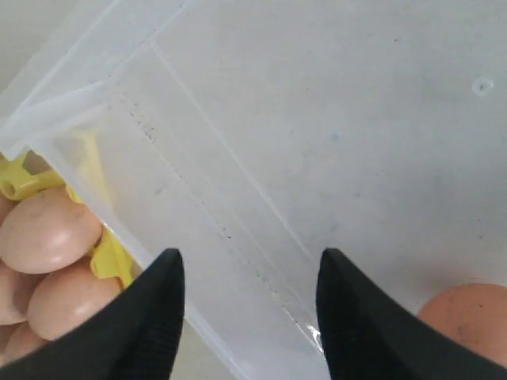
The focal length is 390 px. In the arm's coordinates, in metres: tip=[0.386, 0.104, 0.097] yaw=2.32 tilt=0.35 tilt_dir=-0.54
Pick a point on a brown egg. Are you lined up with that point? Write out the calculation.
Brown egg: at (50, 231)
Where the gripper would land: (313, 156)
Gap right in the image ≈ -0.122 m
Gap up in the image ≈ -0.038 m
Image right, in the arm's axes = (cos(yaw), sin(yaw)) = (cos(2.32), sin(2.32)) = (-0.681, 0.732)
Image up, in the arm's axes = (-sin(yaw), cos(yaw)) = (-0.732, -0.681)
Move = gap right * image right + gap up * image up = -0.122 * (-0.681, 0.732) + (-0.038) * (-0.732, -0.681) = (0.111, -0.063) m
New position = tip + move = (0.386, 0.104) + (0.111, -0.063) = (0.497, 0.041) m
Distance to move = sqrt(0.111^2 + (-0.063)^2) = 0.128 m
Lined up (within 0.02 m)? 0.128 >= 0.02, so no
